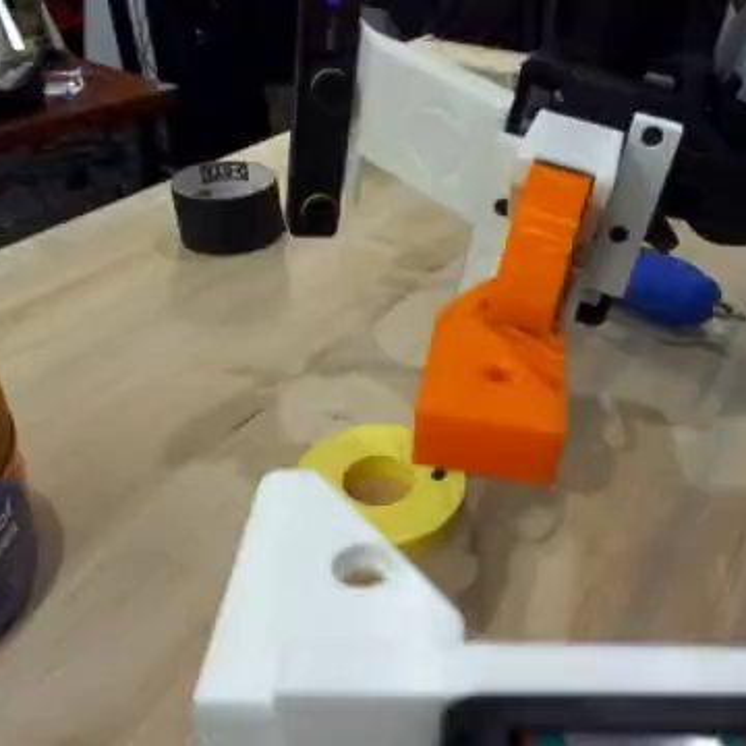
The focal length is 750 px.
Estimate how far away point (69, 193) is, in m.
2.938
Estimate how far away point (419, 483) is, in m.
0.383
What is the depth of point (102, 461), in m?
0.414
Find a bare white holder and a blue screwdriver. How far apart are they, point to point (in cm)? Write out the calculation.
Bare white holder: at (345, 601), depth ≈ 12.8 cm
Blue screwdriver: at (672, 291), depth ≈ 51.7 cm
Offset in the image plane ≈ 19.3 cm
Depth offset = 51.7 - 12.8 = 38.9 cm
Distance = √(offset in the image plane² + depth offset²) = √(19.3² + 38.9²) = 43.4 cm
